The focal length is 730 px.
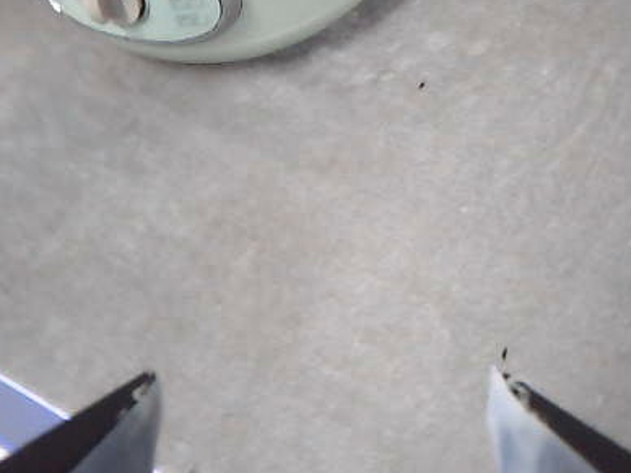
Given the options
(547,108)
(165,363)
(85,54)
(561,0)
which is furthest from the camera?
(85,54)

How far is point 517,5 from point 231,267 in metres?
0.228

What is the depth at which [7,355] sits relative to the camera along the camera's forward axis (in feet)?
1.277

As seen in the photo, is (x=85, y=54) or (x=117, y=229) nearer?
(x=117, y=229)

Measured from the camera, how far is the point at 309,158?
0.412m

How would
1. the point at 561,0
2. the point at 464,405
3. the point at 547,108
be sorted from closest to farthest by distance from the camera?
the point at 464,405 → the point at 547,108 → the point at 561,0

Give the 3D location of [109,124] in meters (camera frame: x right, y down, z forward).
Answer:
(-0.122, -0.067, 0.443)

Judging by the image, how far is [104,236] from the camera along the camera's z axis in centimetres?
41.1

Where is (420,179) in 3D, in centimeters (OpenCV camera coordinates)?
(5.7, -3.1, 39.6)

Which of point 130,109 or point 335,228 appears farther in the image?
point 130,109

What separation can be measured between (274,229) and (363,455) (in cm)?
12.9

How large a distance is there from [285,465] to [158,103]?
227 millimetres

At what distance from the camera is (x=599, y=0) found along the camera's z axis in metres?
0.424

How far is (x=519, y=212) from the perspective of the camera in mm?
378

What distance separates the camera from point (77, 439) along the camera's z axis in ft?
0.325

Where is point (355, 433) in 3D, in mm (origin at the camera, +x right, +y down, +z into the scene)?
(19, 93, 345)

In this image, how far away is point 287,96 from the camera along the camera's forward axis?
1.415 feet

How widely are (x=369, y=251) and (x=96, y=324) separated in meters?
0.149

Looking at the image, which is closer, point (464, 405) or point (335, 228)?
point (464, 405)

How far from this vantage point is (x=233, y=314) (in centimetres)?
38.0

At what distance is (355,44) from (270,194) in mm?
109

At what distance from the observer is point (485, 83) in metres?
0.414

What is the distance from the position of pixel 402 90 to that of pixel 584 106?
0.329 feet
